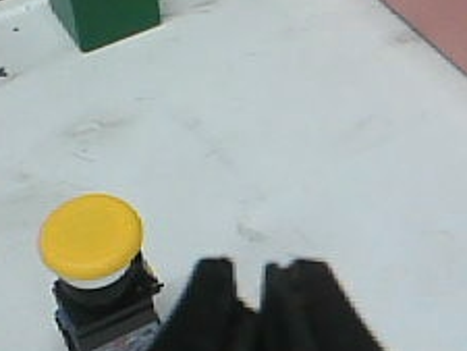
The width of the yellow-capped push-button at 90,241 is 3.7 cm.
